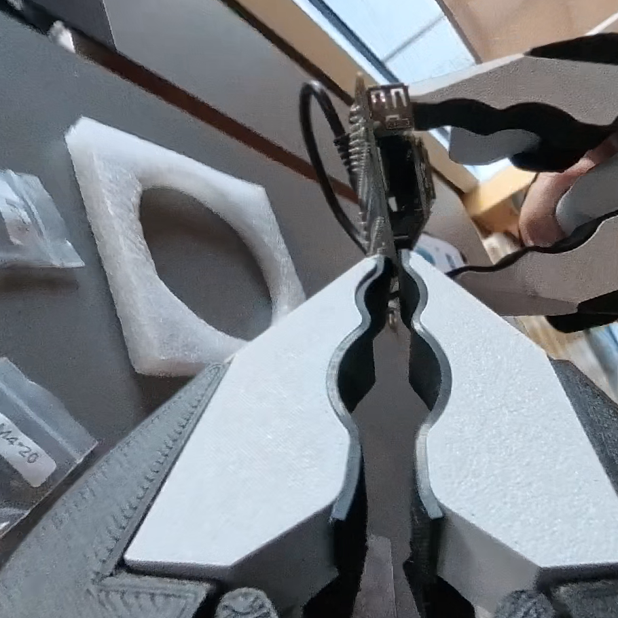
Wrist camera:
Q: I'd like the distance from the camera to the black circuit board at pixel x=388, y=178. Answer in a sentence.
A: Seen from the camera, the black circuit board at pixel x=388, y=178 lies at a depth of 15.2 cm.
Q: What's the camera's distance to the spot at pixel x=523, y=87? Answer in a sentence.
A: Looking through the camera, the spot at pixel x=523, y=87 is about 17.8 cm away.
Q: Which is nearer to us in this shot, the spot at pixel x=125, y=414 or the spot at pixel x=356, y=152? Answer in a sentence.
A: The nearer to the camera, of the spot at pixel x=125, y=414 and the spot at pixel x=356, y=152, is the spot at pixel x=356, y=152.
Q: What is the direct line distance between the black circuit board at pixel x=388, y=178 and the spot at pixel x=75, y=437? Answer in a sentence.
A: Taking depth into account, the black circuit board at pixel x=388, y=178 and the spot at pixel x=75, y=437 are 12.9 cm apart.
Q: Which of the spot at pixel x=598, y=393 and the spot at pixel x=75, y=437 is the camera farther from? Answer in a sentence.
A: Ranking the spot at pixel x=598, y=393 and the spot at pixel x=75, y=437 by depth, the farther comes out as the spot at pixel x=75, y=437.
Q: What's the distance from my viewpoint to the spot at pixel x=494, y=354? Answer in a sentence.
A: The spot at pixel x=494, y=354 appears at a camera distance of 9.3 cm.
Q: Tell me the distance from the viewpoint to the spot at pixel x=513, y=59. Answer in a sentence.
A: The spot at pixel x=513, y=59 appears at a camera distance of 18.0 cm.
